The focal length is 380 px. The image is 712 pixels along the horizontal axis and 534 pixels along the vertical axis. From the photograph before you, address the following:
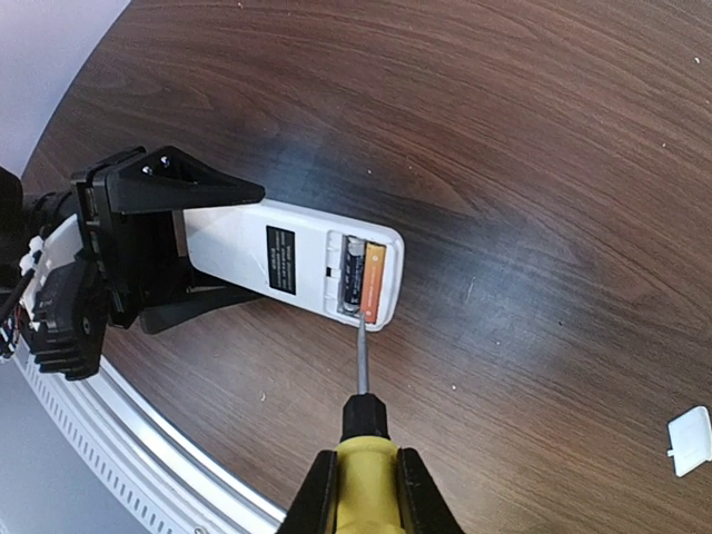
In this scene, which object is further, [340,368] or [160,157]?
[340,368]

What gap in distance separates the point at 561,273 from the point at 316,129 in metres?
0.22

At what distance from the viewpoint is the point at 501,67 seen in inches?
10.90

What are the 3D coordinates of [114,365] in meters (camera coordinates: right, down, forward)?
(-0.244, 0.099, 0.308)

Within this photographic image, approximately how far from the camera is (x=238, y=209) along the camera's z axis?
0.609ft

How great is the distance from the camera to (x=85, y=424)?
0.30 metres

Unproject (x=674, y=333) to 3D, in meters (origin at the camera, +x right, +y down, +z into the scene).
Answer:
(0.236, 0.052, 0.213)

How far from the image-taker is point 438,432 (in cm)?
24.0

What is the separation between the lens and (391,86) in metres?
0.29

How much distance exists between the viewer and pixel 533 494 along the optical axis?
21.7 centimetres

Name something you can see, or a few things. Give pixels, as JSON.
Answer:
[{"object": "yellow-handled screwdriver", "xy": [362, 362]}]

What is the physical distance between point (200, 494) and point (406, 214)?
0.960 feet

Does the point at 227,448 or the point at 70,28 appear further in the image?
the point at 70,28

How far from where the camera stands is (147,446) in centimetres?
28.5

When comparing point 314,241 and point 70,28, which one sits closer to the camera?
point 314,241

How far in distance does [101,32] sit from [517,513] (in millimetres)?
800

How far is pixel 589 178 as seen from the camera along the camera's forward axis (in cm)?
24.7

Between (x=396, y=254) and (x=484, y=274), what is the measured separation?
10.9cm
